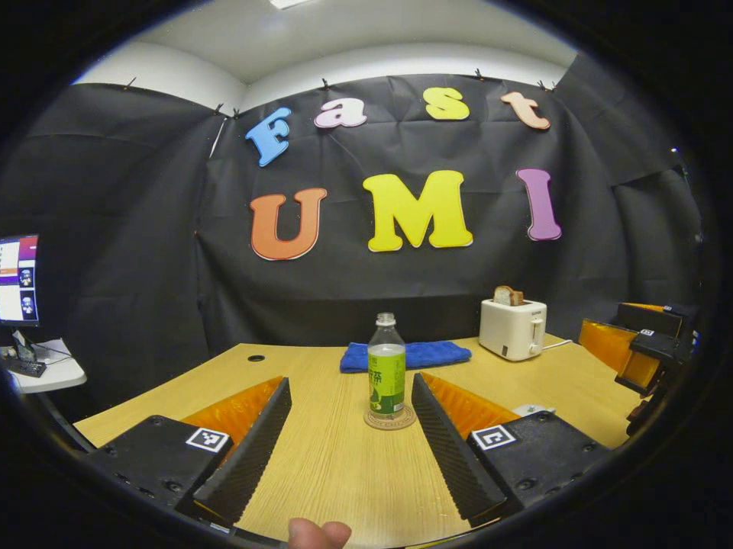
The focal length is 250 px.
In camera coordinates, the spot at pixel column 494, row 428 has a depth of 6.8 cm.
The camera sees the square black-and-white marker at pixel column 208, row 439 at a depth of 5.5 cm.
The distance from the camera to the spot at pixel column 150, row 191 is 58.2 cm.
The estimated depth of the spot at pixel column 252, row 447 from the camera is 6.5 cm.
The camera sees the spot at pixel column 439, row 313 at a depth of 72.2 cm.
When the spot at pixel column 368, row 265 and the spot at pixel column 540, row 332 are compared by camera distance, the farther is the spot at pixel column 368, row 265.
